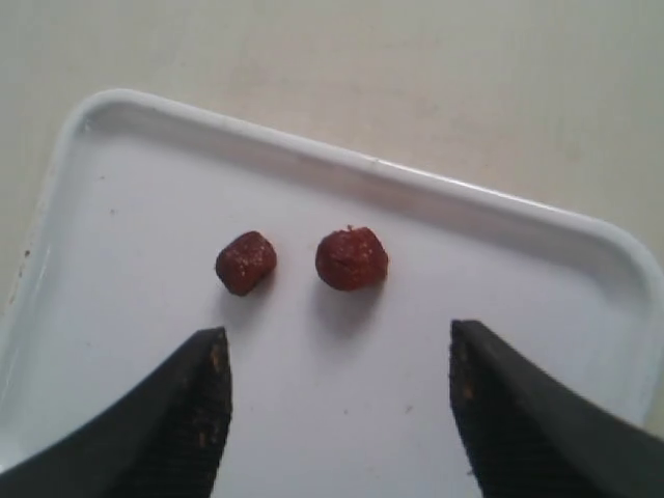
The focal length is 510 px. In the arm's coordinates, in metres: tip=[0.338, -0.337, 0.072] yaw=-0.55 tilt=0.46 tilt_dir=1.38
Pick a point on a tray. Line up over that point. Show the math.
Tray: at (156, 181)
Going straight down, the gripper lands at: (371, 319)
Offset right in the picture ≈ -0.099 m
Offset up in the picture ≈ 0.060 m
Picture right, in the arm's axes = (cos(yaw), sin(yaw)) = (cos(-0.55), sin(-0.55)) = (0.853, -0.523)
Picture up, in the arm's axes = (-sin(yaw), cos(yaw)) = (0.523, 0.853)
Move = offset right × picture right + offset up × picture up = -0.099 × (0.853, -0.523) + 0.060 × (0.523, 0.853) = (-0.053, 0.103) m
Goal = tip + move = (0.338, -0.337) + (-0.053, 0.103) = (0.285, -0.234) m
Distance to move = √((-0.053)² + 0.103²) = 0.116 m
Lined up before moving (within 0.02 m)? 0.116 ≥ 0.02, so no
